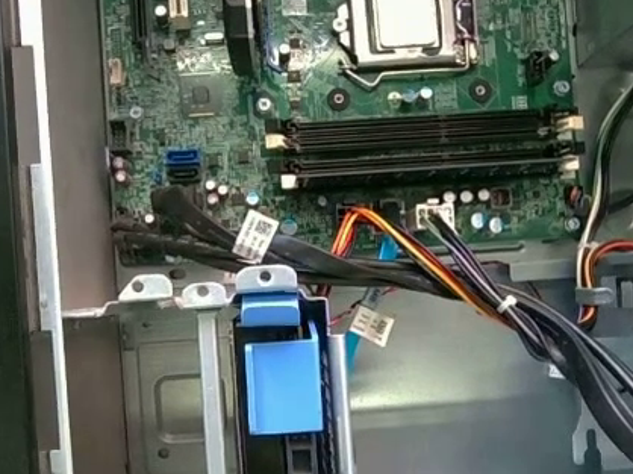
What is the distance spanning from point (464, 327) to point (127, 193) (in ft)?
0.64

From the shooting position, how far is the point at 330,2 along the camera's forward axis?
12.90 inches

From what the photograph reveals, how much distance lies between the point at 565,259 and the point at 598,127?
7.5 cm

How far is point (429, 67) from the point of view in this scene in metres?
0.33

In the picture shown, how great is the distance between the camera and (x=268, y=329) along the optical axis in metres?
0.17

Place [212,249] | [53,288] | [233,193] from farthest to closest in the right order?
[233,193] → [212,249] → [53,288]

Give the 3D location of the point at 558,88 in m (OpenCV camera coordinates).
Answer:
(0.128, -0.078, 0.332)

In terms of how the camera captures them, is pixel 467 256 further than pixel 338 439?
Yes

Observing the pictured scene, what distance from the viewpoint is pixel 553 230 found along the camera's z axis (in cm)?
32.7

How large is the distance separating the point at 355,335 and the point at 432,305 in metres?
0.07

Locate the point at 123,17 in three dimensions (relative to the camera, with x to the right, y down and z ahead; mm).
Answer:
(-101, -114, 317)

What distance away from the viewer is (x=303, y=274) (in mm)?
252

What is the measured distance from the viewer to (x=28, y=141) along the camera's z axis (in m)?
0.16

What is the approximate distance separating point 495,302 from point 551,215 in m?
0.09

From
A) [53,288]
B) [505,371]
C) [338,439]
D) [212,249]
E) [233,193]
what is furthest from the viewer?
[505,371]

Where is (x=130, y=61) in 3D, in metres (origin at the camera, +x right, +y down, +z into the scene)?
(-0.097, -0.091, 0.315)

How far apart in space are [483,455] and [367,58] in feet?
0.73

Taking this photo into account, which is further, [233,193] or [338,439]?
[233,193]

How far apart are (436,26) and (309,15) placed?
0.07 metres

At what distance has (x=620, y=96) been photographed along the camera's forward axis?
1.074 feet

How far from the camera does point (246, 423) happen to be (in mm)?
170

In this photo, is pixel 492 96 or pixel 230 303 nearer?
pixel 230 303

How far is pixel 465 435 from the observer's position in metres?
0.33
